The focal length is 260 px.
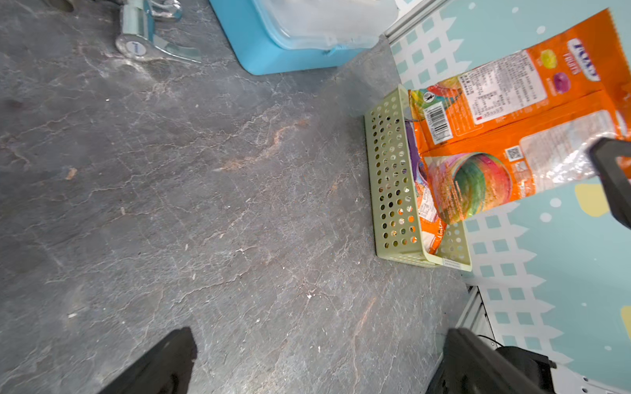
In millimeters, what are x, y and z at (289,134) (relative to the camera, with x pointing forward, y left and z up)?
(360, 35, 80)

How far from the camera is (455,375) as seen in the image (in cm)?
9.0

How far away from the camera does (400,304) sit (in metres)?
0.441

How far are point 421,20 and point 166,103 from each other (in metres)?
0.779

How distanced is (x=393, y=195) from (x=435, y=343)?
11.22 inches

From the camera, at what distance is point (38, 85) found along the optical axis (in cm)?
18.7

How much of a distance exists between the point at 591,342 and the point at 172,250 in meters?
0.866

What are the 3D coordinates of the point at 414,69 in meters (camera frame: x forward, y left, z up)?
(0.792, -0.297, 0.359)

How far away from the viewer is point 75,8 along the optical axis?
0.681 feet

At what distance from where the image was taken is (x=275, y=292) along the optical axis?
280 mm

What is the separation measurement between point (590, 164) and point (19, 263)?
42.9 centimetres

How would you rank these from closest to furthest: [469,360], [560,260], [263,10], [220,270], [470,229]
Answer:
1. [469,360]
2. [220,270]
3. [263,10]
4. [560,260]
5. [470,229]

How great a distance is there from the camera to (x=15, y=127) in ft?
0.570

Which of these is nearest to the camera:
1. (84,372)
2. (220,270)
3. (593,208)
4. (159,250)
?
(84,372)

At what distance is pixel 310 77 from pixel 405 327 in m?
0.414

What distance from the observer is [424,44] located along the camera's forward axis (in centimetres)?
76.8

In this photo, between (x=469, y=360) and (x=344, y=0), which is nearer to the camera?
(x=469, y=360)

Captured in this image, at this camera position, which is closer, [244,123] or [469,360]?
[469,360]

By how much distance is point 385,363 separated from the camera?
1.231 feet

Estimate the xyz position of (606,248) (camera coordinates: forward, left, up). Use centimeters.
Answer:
(56.1, -61.7, -10.3)

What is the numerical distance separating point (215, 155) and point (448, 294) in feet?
1.853

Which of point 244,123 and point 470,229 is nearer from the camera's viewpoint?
point 244,123

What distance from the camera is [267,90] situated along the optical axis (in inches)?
13.83
